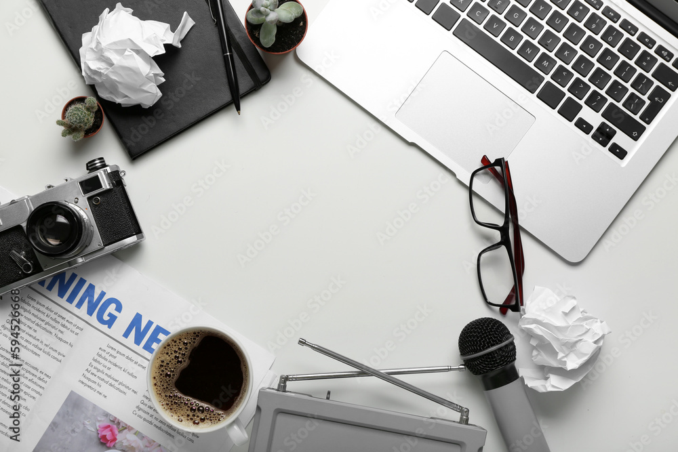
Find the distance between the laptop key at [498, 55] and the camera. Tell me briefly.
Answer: Estimated at 47.2 cm.
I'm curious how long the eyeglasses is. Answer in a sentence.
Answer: It's 14.1 cm long.
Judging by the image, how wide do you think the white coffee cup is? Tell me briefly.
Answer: 8.4 cm wide.
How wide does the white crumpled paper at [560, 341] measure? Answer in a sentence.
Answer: I'd estimate 8.4 cm.
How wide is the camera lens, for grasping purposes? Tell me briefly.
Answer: Maybe 5.5 cm.
